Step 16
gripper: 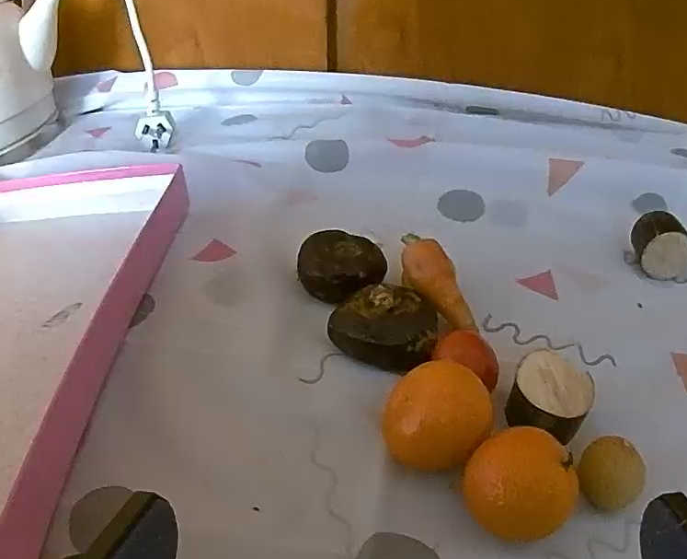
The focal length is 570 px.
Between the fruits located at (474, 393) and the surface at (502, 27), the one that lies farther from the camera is the surface at (502, 27).
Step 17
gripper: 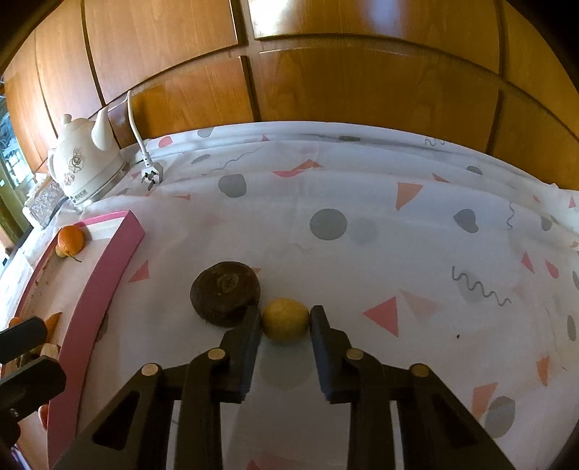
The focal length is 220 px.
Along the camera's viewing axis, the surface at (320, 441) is 8.0 cm out.
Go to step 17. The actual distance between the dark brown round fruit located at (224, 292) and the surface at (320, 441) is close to 9.9 cm.
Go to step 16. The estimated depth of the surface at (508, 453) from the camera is 16.6 cm.
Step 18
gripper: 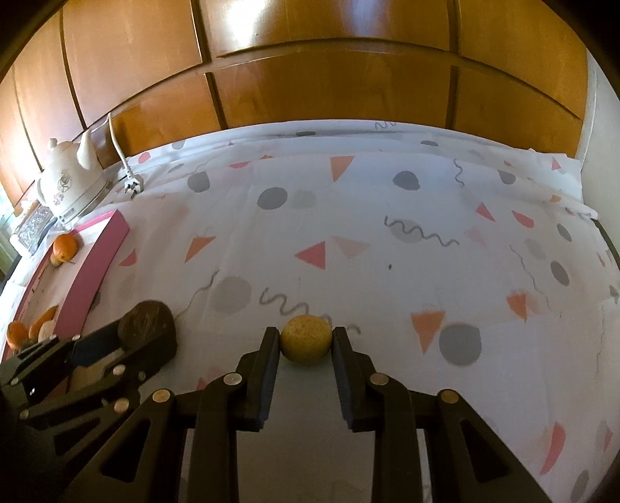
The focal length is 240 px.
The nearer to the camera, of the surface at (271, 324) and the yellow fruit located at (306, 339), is the yellow fruit located at (306, 339).
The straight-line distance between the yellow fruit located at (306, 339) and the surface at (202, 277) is 10.3 cm.
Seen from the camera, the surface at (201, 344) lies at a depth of 13.3 cm.
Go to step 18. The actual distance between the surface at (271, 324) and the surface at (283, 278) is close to 3.6 cm.
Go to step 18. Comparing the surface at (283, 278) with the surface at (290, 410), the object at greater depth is the surface at (283, 278).
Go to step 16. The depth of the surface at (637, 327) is 26.2 cm.
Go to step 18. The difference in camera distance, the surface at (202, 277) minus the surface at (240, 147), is -14.3 cm.
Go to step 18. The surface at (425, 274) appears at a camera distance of 15.2 cm.
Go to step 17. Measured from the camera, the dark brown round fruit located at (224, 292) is 12.3 cm away.
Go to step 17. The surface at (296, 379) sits 10.6 cm from the camera.
